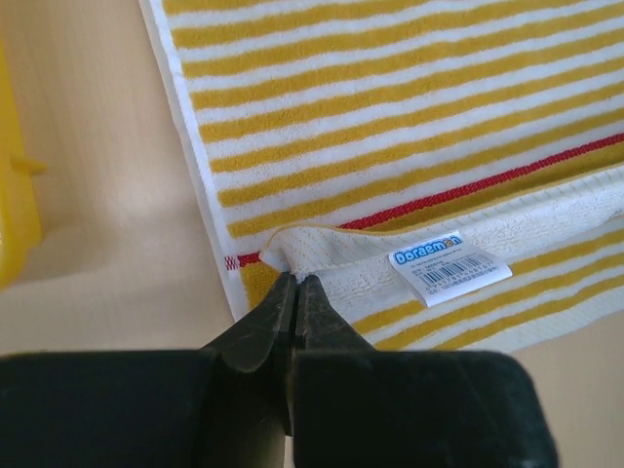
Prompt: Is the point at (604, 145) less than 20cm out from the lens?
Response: no

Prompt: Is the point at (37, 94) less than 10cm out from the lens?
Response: no

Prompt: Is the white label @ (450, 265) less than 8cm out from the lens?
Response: no

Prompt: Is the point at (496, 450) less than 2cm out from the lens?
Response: no

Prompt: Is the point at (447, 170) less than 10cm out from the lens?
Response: no

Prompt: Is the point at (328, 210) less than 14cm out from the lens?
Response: no

